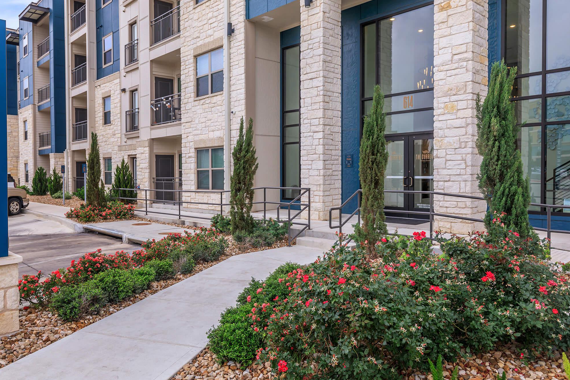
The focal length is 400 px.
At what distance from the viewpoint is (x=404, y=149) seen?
11.4 metres

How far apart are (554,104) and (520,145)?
1.09m

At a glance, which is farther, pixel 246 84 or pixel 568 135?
pixel 246 84

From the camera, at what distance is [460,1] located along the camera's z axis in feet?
27.4

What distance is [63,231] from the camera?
1308 cm

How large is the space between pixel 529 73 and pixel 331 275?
341 inches

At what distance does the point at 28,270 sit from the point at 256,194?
7.82 meters

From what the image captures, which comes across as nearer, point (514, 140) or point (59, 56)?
point (514, 140)

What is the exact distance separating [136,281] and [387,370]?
3882mm

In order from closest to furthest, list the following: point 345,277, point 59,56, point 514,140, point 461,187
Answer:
point 345,277 < point 514,140 < point 461,187 < point 59,56

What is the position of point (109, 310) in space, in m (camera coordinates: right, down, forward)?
(-2.30, 1.57, 5.24)

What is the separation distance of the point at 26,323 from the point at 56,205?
706 inches

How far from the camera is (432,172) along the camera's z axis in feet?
35.6

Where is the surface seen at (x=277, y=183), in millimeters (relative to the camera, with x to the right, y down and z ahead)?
(-281, -261, 14656)

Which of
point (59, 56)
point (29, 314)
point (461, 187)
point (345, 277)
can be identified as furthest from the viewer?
point (59, 56)

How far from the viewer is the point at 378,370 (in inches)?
117

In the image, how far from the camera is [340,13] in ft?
37.8

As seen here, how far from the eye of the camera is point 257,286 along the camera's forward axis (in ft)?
16.9

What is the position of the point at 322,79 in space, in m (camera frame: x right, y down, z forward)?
(1.05, -3.11, 11.20)

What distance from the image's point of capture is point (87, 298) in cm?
501

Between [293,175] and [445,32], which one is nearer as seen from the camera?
[445,32]

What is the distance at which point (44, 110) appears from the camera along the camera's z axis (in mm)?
30294

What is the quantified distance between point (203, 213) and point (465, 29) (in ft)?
33.0
